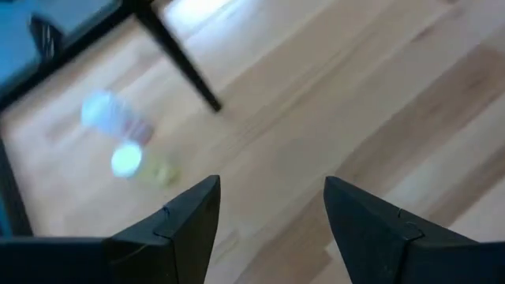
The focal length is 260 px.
the pale yellow bottle ahead of fingertips along the gripper's pointing direction	7.9 cm.
the pale yellow bottle L/R of the gripper	Left.
